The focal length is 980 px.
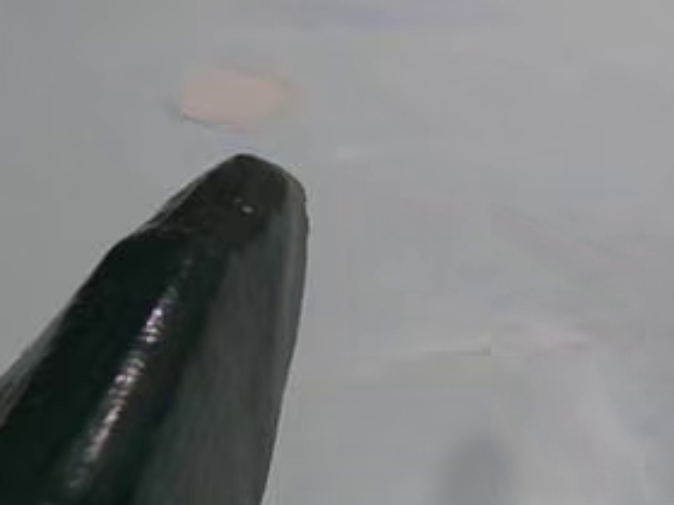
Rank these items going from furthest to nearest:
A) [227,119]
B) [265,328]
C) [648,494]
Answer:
[227,119] → [648,494] → [265,328]

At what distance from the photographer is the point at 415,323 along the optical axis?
0.874 feet

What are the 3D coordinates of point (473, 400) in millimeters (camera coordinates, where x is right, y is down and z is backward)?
(34, 36, -242)

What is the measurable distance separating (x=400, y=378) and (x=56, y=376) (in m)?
0.187

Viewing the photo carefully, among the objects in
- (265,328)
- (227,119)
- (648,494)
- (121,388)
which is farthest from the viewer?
(227,119)

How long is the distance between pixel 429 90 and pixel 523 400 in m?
0.174

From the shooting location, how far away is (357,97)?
1.234 ft

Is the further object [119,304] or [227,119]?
[227,119]

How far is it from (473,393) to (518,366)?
16mm

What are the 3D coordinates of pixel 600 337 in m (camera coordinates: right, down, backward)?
(0.072, 0.023, -0.261)

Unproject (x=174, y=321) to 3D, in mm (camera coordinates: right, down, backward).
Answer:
(-11, 5, -70)

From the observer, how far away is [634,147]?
0.351 meters

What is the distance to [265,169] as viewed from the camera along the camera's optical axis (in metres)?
0.101

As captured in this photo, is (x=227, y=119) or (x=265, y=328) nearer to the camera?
(x=265, y=328)

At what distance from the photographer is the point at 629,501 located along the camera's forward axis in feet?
0.709

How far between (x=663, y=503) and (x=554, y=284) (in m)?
0.081

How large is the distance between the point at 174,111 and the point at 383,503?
19.0 cm

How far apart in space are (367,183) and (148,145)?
75 millimetres

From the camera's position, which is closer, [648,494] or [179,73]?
[648,494]

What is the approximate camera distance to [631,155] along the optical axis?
34.7 cm

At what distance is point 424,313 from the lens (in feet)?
0.883

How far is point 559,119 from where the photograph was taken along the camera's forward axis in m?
0.369

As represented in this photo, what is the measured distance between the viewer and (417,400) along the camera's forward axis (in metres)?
0.242
